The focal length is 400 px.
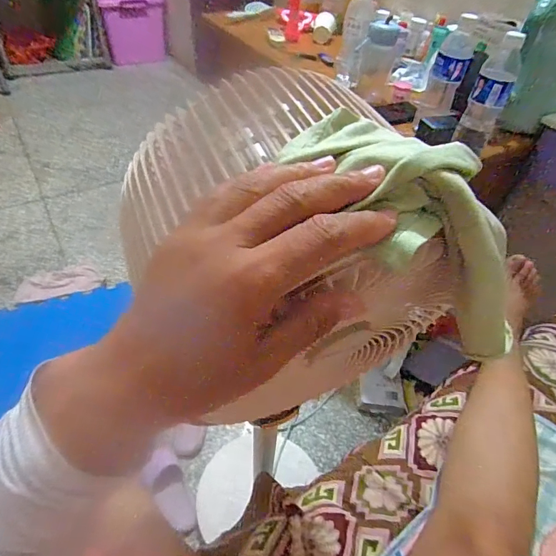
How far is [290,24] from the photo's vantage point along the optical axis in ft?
3.852

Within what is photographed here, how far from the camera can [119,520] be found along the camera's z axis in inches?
18.37

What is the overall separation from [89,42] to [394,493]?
2607 mm

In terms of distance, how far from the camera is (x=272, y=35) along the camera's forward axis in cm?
110.2

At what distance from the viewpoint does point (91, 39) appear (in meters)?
2.215

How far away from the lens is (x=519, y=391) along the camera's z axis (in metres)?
0.621

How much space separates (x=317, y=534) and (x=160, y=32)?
2710 millimetres

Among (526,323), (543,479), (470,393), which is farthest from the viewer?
(526,323)

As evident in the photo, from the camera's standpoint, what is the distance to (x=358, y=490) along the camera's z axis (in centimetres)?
55.5

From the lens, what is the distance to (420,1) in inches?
46.64

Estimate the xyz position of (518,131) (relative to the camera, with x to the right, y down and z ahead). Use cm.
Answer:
(48.9, -29.8, 81.0)

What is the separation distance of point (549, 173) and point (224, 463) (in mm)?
1003

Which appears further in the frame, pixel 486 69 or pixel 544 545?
pixel 486 69

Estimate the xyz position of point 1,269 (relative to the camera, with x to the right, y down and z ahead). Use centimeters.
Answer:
(-94.5, -2.9, 136.2)

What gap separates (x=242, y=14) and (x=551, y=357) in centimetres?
128.9

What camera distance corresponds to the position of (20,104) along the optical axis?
6.209 feet

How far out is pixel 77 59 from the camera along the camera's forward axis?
7.452 feet

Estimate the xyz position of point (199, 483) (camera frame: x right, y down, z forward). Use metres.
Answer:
(-0.190, 0.498, 0.968)

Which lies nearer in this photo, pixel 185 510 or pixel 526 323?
pixel 526 323

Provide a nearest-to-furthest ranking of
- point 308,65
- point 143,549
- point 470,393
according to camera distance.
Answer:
point 143,549 < point 470,393 < point 308,65

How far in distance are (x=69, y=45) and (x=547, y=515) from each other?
2741 millimetres

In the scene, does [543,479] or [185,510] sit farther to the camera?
[185,510]

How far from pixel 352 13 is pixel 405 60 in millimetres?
221
